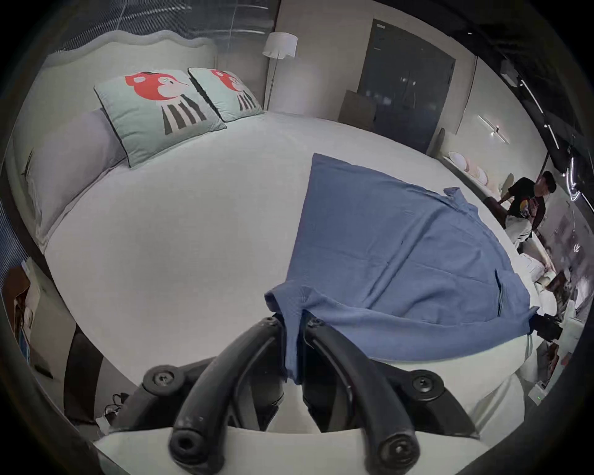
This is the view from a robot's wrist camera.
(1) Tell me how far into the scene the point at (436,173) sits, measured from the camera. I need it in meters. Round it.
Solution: 0.67
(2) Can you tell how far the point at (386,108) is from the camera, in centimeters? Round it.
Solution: 199
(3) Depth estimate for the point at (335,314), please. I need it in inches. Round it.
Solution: 6
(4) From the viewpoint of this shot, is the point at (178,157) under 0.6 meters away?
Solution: yes
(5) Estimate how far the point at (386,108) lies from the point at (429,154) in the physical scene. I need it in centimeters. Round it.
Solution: 111
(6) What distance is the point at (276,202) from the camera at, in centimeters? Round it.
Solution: 26
